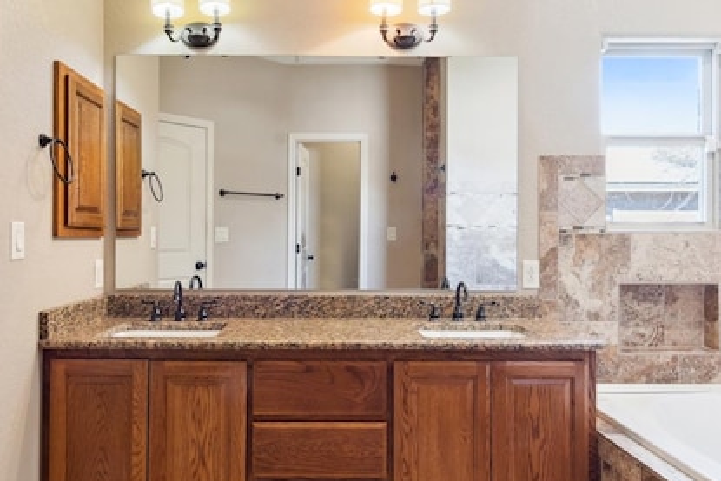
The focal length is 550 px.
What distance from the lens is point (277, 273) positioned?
2525 mm

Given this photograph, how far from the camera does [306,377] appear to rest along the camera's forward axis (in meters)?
1.99

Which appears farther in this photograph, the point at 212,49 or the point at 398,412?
the point at 212,49

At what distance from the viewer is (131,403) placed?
6.37ft

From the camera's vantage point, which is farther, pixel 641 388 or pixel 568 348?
pixel 641 388

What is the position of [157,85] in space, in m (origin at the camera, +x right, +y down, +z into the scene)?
(-0.95, -0.72, 2.50)

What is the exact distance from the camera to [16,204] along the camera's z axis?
1.74 meters

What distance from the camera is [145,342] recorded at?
1.93m

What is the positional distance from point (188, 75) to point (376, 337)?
1.49 m

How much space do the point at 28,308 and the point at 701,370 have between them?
2.85m

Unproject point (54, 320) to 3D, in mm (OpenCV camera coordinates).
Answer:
(-1126, 294, 1964)

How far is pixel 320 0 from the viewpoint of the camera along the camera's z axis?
2.52 m

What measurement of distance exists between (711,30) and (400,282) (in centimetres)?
186

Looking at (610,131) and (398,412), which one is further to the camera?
(610,131)

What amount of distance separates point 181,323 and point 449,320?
3.86 feet

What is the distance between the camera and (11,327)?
1.73 metres

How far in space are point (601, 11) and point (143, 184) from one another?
7.45 ft

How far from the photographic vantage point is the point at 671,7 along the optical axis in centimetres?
260

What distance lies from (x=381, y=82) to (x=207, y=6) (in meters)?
0.85

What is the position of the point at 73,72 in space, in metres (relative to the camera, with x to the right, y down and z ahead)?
(-1.13, -0.66, 2.09)

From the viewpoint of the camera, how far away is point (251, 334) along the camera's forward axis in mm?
2104
